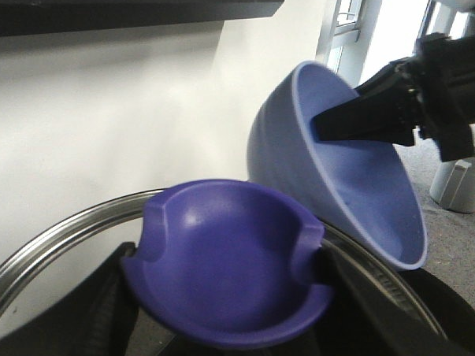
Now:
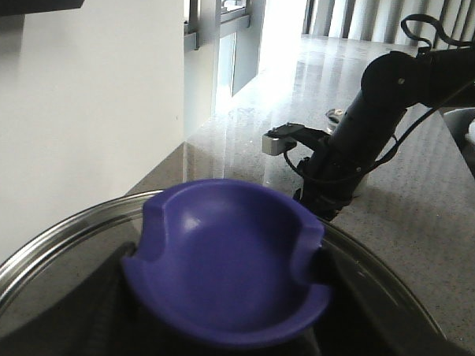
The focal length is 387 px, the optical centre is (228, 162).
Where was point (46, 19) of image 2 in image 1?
[236, 22]
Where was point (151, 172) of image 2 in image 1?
hidden
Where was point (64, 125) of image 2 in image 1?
[228, 108]
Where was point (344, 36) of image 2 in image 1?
hidden
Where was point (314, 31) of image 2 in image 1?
hidden
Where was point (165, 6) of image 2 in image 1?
[310, 17]
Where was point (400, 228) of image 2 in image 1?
out of view
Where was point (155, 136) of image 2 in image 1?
hidden
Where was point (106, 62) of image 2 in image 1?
[263, 61]
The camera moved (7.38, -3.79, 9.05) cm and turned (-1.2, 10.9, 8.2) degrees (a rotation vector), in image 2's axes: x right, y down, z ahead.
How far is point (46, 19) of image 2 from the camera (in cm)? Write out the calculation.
Match in image 1: (236, 22)
Lens distortion: small
Without the rotation = (236, 22) rotated by (1.2, -10.9, -8.2) degrees = (140, 16)
Parallax in x = 140 - 46 = 94 px
Pixels from centre = 140 - 228 = -88 px
Depth = (focal length · move right - pixels from centre · move ahead) / parallax = (387 · 7.38 - (-88) · 9.05) / 94 = (2856.06 - (-796.4)) / 94 = 3652.46 / 94 = 38.9 cm
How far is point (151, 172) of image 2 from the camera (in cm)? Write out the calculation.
Match in image 1: hidden, so can't triangulate
Estimated depth ≈ 70.2 cm
